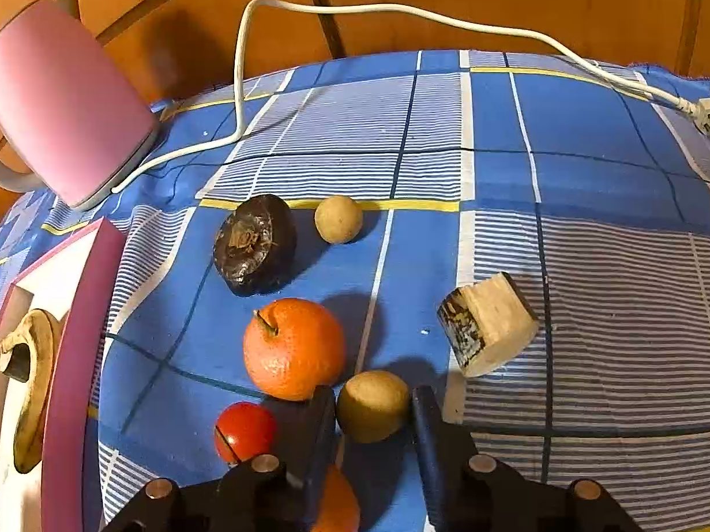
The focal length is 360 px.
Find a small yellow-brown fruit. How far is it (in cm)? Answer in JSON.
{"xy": [372, 407], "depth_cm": 11.2}
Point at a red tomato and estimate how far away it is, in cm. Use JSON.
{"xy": [243, 431], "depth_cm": 11.3}
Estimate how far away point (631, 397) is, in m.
0.11
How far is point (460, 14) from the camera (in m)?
0.25
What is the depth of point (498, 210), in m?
0.17
